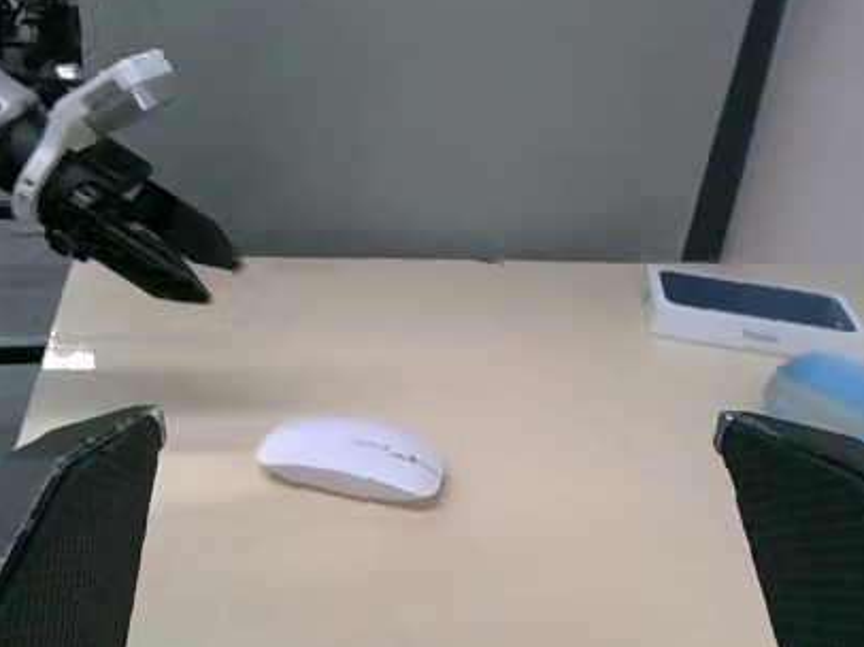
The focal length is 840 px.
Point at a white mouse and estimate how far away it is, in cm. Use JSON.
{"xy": [341, 456], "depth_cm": 47.7}
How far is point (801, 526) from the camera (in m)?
0.085
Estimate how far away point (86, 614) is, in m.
0.078
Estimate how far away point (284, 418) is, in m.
0.518
